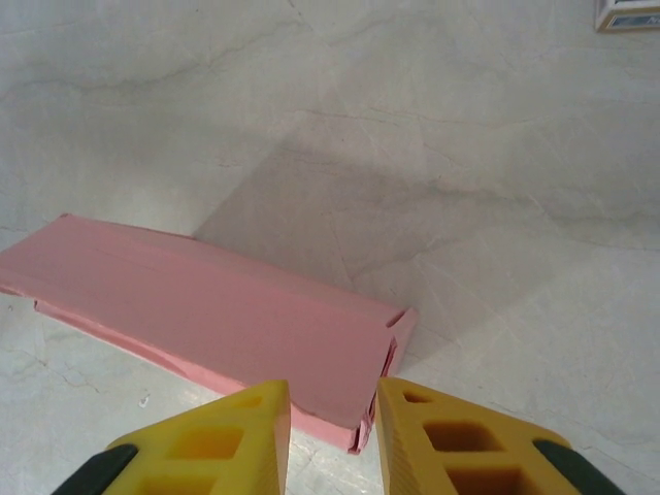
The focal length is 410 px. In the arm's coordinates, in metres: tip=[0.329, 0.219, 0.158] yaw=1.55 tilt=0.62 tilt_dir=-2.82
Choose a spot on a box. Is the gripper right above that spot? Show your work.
Box: at (617, 15)
Where the gripper would land: (357, 373)
Offset right in the image ≈ 0.121 m
Offset up in the image ≈ 0.163 m
Image right, in the arm's axes = (cos(yaw), sin(yaw)) = (cos(1.55), sin(1.55)) = (0.021, 1.000)
Image up, in the arm's axes = (-sin(yaw), cos(yaw)) = (-1.000, 0.021)
Move = offset right × image right + offset up × image up = 0.121 × (0.021, 1.000) + 0.163 × (-1.000, 0.021) = (-0.160, 0.124) m
Goal = tip + move = (0.329, 0.219) + (-0.160, 0.124) = (0.169, 0.343) m
Distance to move = √((-0.160)² + 0.124²) = 0.202 m
Lined up (within 0.02 m)? 0.202 ≥ 0.02, so no
